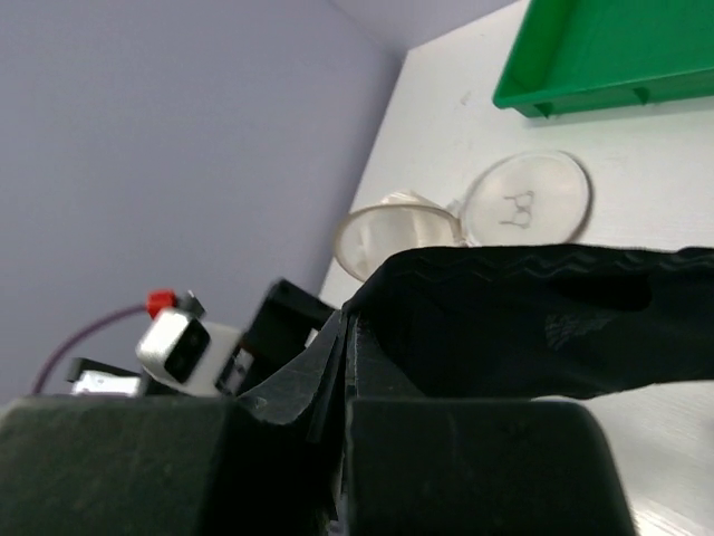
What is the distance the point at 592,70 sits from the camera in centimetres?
55.8

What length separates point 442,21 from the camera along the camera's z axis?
84.9 cm

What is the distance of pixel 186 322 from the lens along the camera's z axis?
0.30 metres

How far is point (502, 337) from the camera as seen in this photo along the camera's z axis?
0.16 metres

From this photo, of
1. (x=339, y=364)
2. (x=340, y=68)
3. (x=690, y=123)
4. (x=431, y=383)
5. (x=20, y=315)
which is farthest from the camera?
(x=340, y=68)

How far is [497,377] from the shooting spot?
17.2 centimetres

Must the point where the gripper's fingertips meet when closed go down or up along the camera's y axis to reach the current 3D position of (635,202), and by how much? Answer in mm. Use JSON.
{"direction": "up", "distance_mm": 86}

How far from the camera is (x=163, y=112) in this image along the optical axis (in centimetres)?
76.7

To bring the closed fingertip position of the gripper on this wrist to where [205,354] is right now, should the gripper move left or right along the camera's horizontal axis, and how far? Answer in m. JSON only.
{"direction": "left", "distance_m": 0.113}

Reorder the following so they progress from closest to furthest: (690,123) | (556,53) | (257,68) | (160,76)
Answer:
(690,123) < (556,53) < (160,76) < (257,68)

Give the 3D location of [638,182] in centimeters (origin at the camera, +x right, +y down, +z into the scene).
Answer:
(29.2, -8.9, 46.5)

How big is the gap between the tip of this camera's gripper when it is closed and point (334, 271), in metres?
0.77

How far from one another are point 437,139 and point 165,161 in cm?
48.6

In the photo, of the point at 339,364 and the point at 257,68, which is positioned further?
the point at 257,68

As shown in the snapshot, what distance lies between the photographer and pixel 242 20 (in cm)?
82.4

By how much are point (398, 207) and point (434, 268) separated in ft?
1.54

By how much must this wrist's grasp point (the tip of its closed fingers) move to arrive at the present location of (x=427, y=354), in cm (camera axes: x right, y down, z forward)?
(2.8, 1.4, 0.9)

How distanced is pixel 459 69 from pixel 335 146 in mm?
302

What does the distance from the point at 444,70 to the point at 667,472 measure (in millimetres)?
728

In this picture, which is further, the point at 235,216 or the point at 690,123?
the point at 235,216

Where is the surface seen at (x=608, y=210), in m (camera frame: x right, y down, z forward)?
(0.269, -0.061, 0.483)

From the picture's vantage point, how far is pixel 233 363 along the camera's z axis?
33.3 centimetres

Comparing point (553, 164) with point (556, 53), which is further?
point (556, 53)

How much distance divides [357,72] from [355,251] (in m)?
0.53

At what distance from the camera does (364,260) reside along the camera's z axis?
2.087 ft

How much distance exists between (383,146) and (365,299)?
82.9cm

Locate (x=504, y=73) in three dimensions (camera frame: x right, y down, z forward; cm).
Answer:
(19.1, -26.6, 60.1)
